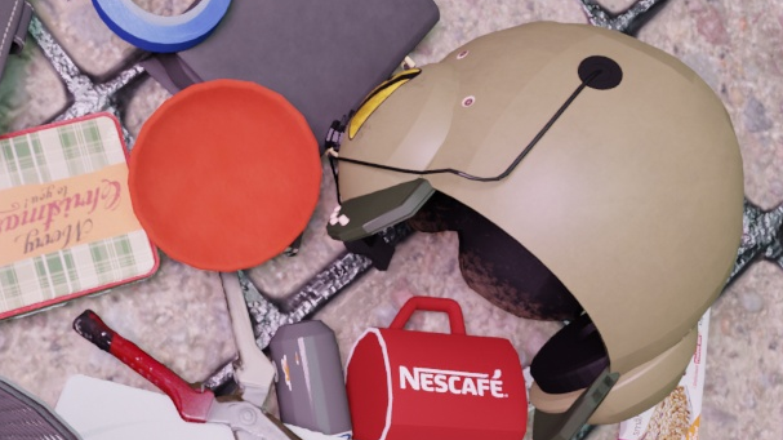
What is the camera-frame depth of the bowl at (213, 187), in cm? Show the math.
Opposite edges: (127, 176), (322, 175)
Actual span across the line of sight ~ 12.4 cm
Span in the image = sqrt((322 - 127)**2 + (176 - 175)**2) = 195 px
Focal length ~ 1180 px
Depth = focal length * actual span / span in the image = 1180 * 12.4 / 195 = 75.0 cm
